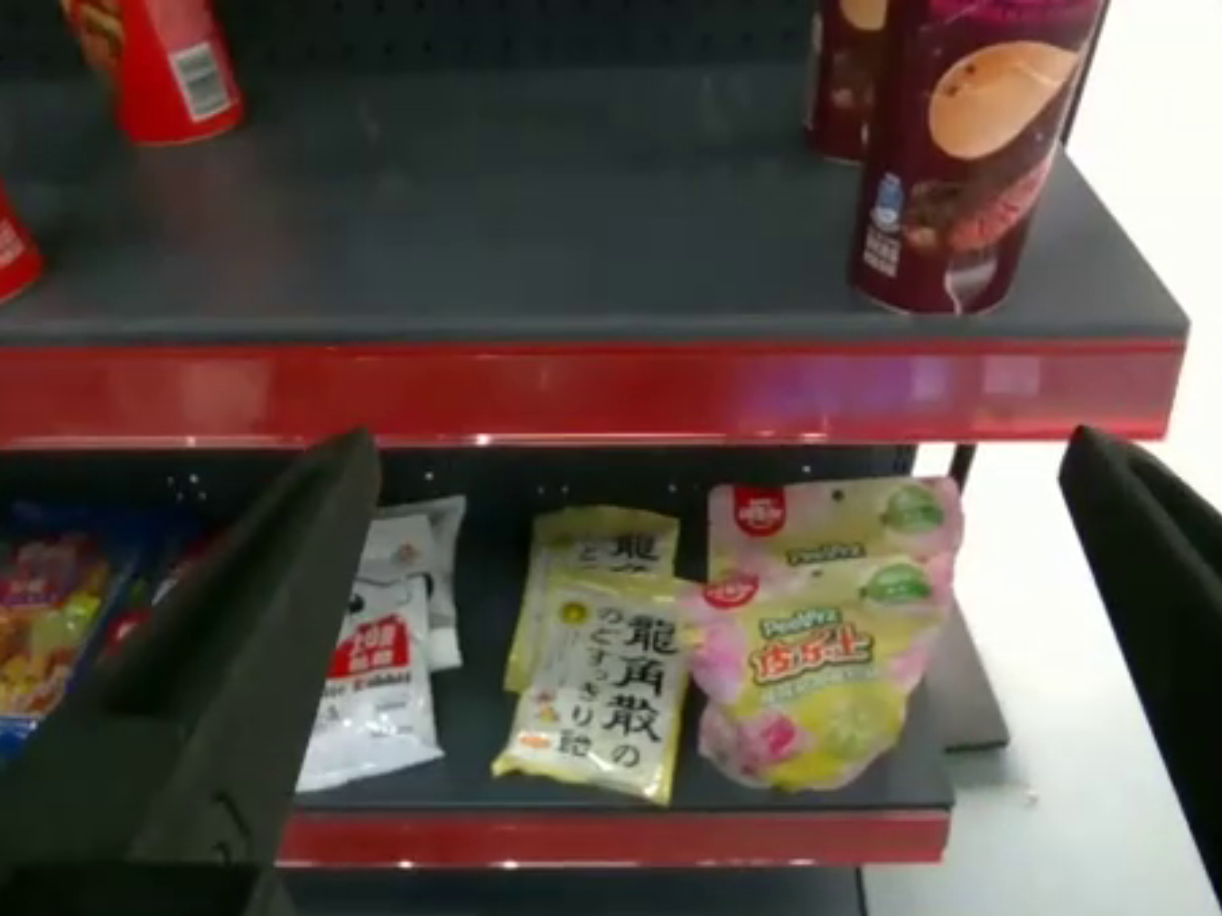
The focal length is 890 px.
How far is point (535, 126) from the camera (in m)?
0.488
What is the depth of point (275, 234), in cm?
40.2
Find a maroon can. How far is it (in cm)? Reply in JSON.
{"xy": [984, 55], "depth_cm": 27.7}
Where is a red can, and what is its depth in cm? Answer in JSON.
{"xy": [147, 39], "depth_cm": 44.0}
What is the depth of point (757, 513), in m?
0.592
